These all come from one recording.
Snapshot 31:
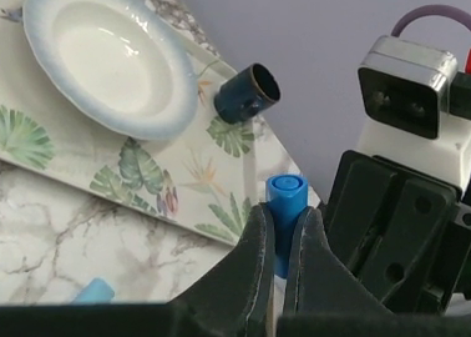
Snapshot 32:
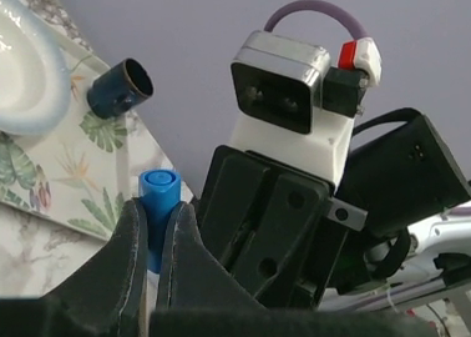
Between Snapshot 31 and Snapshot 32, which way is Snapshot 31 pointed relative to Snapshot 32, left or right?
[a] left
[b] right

[a] left

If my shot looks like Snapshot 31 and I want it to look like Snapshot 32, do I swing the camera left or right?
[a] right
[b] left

[a] right

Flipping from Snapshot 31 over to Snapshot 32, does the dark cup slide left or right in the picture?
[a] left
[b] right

[a] left

